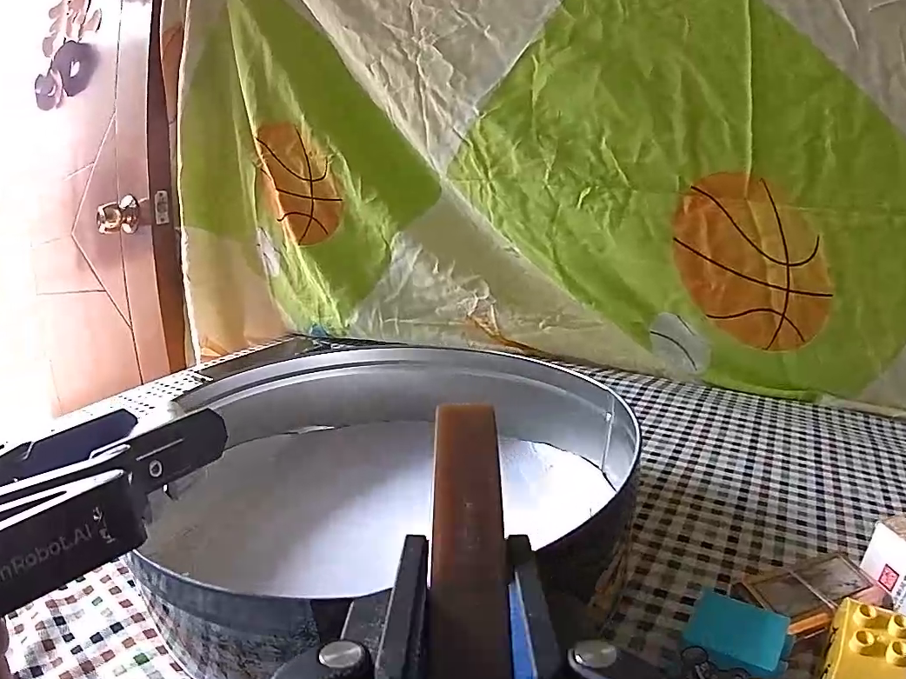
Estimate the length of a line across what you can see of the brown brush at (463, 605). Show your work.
Actual size ≈ 1.5 cm
Edge pixels: (429, 605), (508, 605)
Size in the image = 508 - 429 = 79 px
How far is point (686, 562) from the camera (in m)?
0.250
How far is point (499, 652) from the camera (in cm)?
9.1
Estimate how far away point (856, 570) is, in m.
0.201
